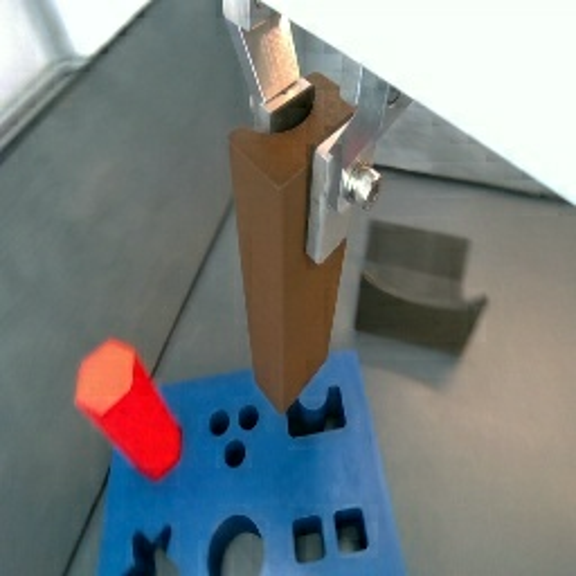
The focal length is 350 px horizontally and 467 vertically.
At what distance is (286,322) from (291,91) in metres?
0.08

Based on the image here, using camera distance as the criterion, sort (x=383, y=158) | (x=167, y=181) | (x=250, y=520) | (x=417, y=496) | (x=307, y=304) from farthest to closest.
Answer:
(x=383, y=158)
(x=167, y=181)
(x=417, y=496)
(x=250, y=520)
(x=307, y=304)

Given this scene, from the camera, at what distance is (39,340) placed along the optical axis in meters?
0.33

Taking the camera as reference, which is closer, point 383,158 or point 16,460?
point 16,460

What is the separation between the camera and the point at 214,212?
19.70 inches

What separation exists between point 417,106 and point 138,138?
15.46 inches

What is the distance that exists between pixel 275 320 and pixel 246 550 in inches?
8.25

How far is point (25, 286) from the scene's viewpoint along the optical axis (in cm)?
33.0

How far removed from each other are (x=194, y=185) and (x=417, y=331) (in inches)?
12.58

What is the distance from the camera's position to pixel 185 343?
0.42m

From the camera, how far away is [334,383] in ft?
1.07

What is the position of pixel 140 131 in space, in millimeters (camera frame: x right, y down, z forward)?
(-178, -151, 443)

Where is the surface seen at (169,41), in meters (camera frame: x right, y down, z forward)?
(-0.160, -0.268, 0.501)

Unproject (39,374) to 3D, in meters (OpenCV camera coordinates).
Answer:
(-0.224, 0.058, 0.323)

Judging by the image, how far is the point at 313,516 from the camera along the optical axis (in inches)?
10.85

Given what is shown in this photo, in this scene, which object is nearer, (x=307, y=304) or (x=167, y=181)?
(x=307, y=304)

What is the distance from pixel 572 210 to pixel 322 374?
0.41m

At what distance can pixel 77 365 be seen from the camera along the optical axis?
1.136ft

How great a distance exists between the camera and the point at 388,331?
0.40 meters

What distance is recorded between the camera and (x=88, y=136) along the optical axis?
39.8cm

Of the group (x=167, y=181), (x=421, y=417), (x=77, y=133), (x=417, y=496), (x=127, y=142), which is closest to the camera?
(x=417, y=496)

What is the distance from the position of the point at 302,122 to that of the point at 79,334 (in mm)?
314

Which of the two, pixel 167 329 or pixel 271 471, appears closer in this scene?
pixel 271 471
